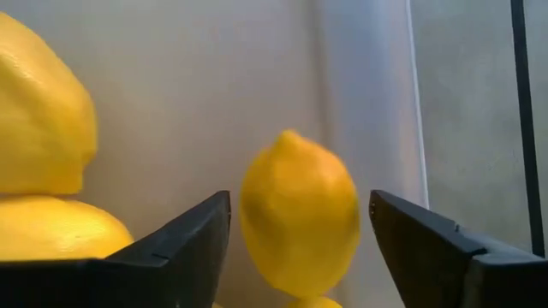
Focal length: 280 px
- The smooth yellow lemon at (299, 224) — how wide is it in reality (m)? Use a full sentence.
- A grasp on the smooth yellow lemon at (299, 224) requires a jaw opening of about 0.051 m.
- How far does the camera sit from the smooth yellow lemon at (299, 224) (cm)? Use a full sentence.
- Measured from the camera, the smooth yellow lemon at (299, 224) is 10.0 cm away.
